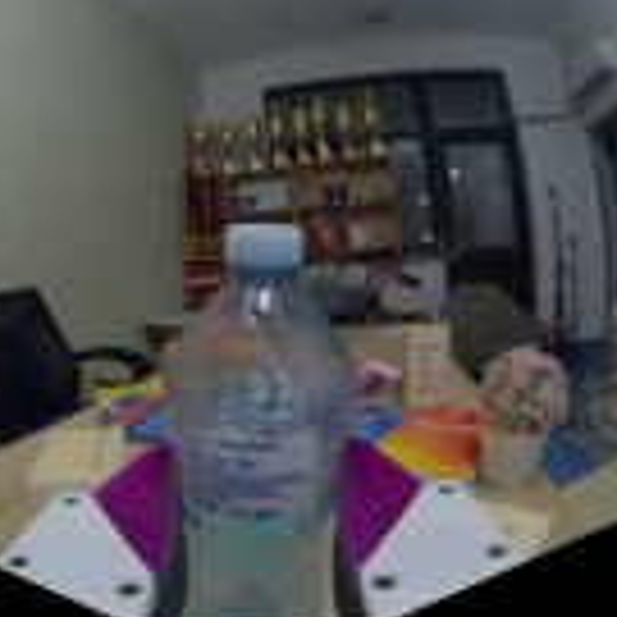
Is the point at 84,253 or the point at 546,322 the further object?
the point at 546,322

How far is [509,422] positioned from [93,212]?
93.95 inches

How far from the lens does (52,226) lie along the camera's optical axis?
5.814 feet

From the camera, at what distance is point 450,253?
3260mm

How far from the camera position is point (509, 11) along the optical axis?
2349mm

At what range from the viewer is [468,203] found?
10.494 ft

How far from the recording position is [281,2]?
233.5 centimetres

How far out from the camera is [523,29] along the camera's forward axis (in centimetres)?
262.5

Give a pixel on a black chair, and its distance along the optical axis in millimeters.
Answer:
(29,363), 1302 millimeters

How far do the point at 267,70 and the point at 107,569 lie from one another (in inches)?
153.32

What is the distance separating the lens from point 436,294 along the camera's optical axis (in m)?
3.247

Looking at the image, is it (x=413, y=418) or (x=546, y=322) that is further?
(x=546, y=322)

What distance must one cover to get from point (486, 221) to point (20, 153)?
11.321 ft

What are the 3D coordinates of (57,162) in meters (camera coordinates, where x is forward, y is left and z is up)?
(1.758, 1.358, 0.788)

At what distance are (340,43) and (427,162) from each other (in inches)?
53.77

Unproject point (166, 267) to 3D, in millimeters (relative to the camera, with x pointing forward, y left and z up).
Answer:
(2946, 1092, 311)

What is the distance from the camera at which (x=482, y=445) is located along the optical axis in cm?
42.0

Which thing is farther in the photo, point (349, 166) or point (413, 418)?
point (349, 166)
